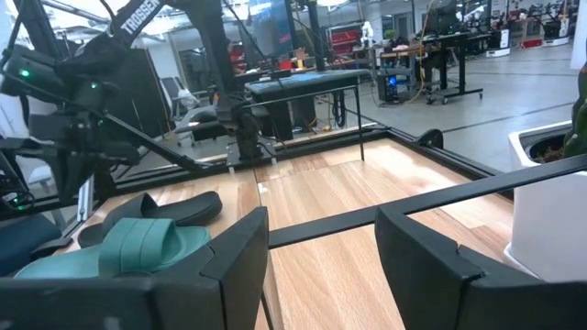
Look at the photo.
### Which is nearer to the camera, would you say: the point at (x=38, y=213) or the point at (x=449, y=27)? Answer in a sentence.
The point at (x=38, y=213) is in front.

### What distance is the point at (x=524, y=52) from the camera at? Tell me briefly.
About 4.49 metres from the camera.

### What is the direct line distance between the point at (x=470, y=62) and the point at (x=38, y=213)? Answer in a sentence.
My estimate is 5.89 metres.

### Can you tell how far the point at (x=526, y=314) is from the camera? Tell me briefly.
Looks like 0.04 metres.

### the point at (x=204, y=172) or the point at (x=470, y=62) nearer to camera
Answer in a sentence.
The point at (x=204, y=172) is closer.

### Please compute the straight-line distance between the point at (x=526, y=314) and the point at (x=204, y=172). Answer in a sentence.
I get 0.76 metres.

